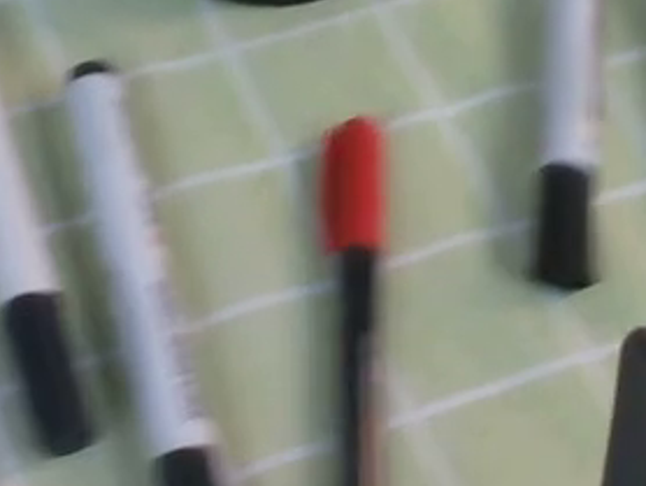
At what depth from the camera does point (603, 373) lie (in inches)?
13.82

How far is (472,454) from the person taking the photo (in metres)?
0.34

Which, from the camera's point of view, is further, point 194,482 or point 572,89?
point 572,89

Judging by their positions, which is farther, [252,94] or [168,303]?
[252,94]

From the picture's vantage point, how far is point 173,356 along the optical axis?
33.1cm

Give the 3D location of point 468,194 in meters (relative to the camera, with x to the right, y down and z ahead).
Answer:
(0.038, -0.013, 0.374)

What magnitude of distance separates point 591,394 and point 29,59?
0.17 meters

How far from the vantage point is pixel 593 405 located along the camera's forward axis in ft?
1.14

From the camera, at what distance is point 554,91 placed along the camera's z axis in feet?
1.25

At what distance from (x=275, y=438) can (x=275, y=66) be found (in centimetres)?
11.0

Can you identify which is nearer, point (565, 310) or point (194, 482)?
point (194, 482)

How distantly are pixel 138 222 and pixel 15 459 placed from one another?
0.06 metres

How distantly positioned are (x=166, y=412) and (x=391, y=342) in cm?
6.1

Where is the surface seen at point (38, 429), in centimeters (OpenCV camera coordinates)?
(-6.6, 4.3, 32.4)

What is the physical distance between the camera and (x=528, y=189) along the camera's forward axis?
0.38m

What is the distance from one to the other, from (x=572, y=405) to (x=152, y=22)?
0.511 ft

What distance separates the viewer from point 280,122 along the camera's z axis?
15.04 inches

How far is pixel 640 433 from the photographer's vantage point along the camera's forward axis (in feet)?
0.37

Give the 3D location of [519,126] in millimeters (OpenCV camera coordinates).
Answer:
(53, -32, 387)

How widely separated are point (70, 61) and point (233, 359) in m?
0.10

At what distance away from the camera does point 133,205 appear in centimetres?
35.0
